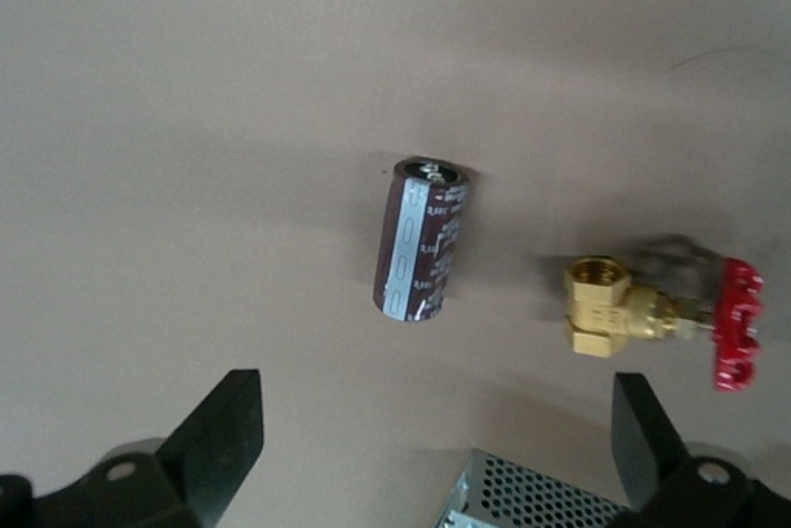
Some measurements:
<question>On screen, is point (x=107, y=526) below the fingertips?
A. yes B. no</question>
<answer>A</answer>
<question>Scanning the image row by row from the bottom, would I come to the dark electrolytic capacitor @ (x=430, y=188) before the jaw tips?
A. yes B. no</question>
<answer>B</answer>
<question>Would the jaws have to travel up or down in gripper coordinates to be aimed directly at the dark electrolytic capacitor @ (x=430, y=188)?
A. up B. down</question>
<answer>A</answer>
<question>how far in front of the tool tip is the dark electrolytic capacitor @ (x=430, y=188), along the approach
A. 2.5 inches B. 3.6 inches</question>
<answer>A</answer>
